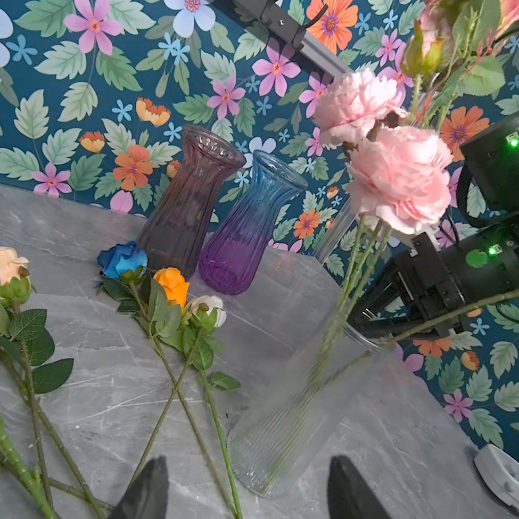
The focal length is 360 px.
The left-right offset of the dark purple vase seen at (189, 205) with respect to the end effector is 8.1cm to the left.
Moving straight along its axis, the tool tip reaches the level of the dark purple vase seen at (189, 205) after 43.0cm.
